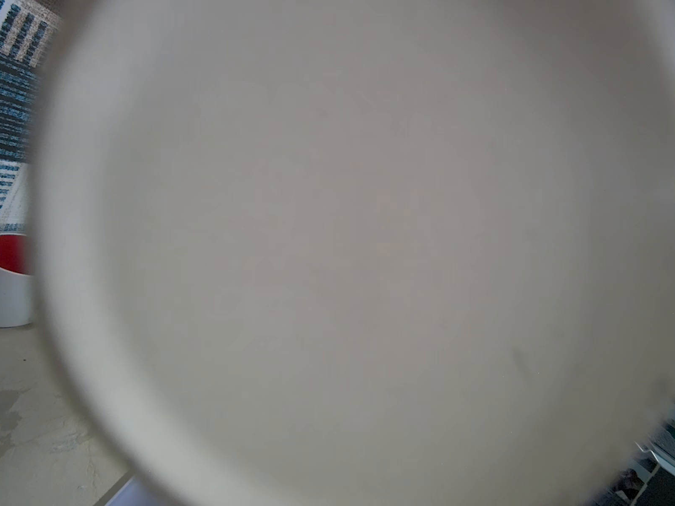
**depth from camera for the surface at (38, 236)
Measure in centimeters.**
Its depth is about 6.6 centimeters.

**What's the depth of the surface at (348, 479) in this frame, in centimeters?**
Approximately 6.6 centimeters.

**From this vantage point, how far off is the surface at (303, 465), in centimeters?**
7.3 centimeters or so.

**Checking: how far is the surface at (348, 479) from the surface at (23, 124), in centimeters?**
approx 65.3 centimeters

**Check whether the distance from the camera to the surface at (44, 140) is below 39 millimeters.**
No.

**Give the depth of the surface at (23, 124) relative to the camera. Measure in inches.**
17.4 inches or so.

